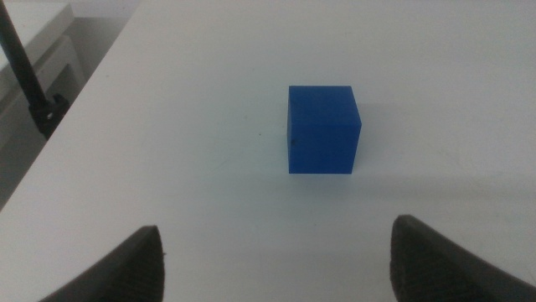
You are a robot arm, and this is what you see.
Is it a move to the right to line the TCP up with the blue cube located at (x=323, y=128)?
yes
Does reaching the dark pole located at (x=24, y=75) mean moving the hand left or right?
left
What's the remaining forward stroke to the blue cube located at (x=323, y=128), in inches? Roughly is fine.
6 inches
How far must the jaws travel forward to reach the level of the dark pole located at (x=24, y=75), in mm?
331 millimeters
